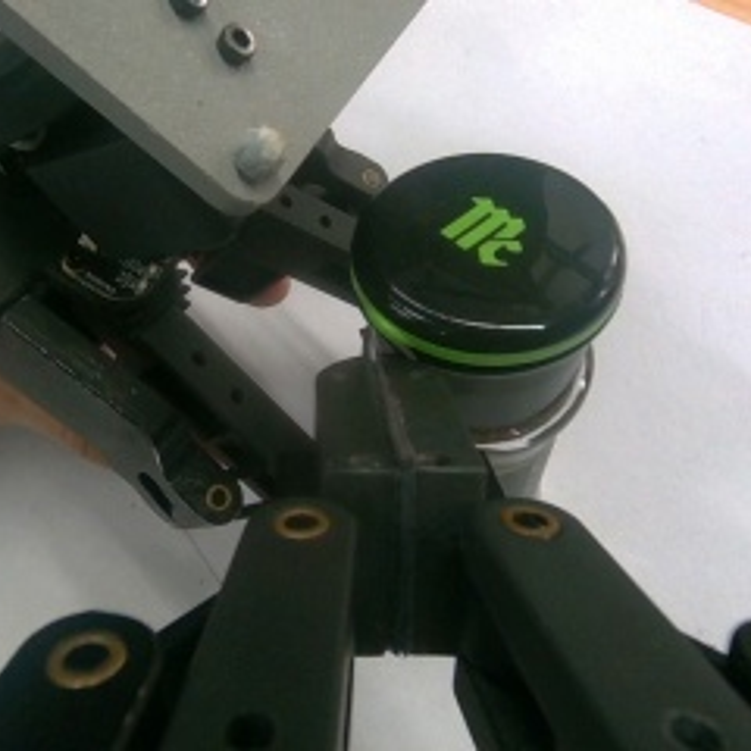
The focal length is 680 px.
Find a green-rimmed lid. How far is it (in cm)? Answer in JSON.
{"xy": [489, 255], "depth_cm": 9.9}
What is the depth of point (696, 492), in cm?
18.3
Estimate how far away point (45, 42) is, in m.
0.067
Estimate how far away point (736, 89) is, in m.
0.257
